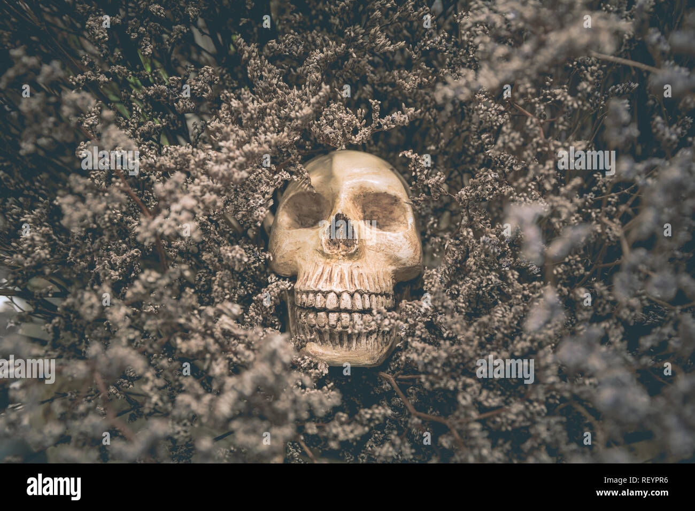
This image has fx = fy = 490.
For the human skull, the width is 5 in.
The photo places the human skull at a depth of 16 in.
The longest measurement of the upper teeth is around 3 in.
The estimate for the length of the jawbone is 3 in.
